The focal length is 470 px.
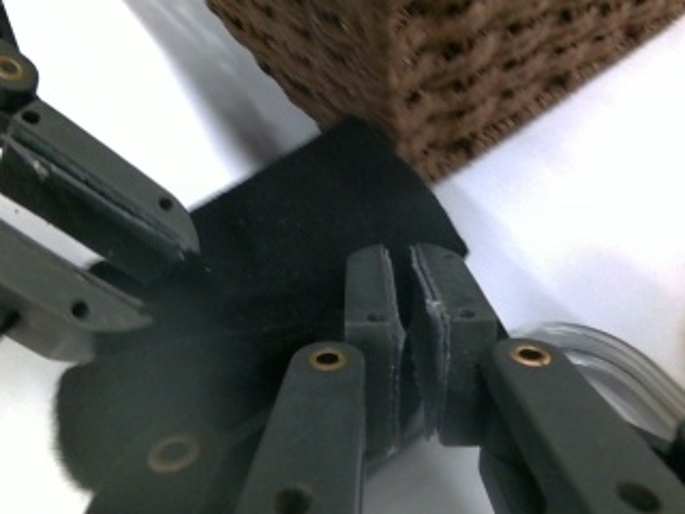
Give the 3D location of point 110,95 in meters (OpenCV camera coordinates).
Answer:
(-0.100, -0.070, 0.204)

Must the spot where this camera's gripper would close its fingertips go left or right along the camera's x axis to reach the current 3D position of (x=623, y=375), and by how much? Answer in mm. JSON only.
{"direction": "right", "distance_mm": 60}

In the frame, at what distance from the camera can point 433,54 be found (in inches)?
4.42

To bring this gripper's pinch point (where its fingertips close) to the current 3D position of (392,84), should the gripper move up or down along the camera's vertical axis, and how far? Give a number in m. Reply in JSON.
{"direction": "up", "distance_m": 0.048}

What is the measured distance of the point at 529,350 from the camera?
61mm

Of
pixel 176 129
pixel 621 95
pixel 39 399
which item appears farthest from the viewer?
pixel 176 129

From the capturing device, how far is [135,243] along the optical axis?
0.101m

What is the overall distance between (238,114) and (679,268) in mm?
162

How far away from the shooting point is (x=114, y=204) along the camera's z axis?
3.75 inches

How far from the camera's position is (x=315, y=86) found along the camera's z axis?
15.4 cm

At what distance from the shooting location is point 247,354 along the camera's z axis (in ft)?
0.303

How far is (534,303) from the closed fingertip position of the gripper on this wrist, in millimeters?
48

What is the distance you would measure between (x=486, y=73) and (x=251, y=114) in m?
0.096

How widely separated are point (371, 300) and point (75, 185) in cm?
6.5

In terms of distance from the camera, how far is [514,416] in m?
0.052

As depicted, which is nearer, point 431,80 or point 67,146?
point 67,146

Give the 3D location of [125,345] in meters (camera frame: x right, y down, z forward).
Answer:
(-0.038, 0.016, 0.084)

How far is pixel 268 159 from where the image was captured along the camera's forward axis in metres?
0.174

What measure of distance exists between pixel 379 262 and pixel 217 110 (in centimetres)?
13.5

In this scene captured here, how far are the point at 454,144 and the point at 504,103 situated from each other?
20mm

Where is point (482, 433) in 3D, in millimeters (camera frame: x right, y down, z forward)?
(20, 25, 65)

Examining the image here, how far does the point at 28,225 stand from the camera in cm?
17.4

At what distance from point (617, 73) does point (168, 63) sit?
185 mm

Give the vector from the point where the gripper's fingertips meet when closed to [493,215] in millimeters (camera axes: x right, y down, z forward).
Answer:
(36, -20, 36)

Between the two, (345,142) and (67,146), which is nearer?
(67,146)

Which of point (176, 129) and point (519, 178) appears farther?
point (176, 129)

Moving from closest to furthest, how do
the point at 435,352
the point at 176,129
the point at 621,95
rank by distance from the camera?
1. the point at 435,352
2. the point at 621,95
3. the point at 176,129
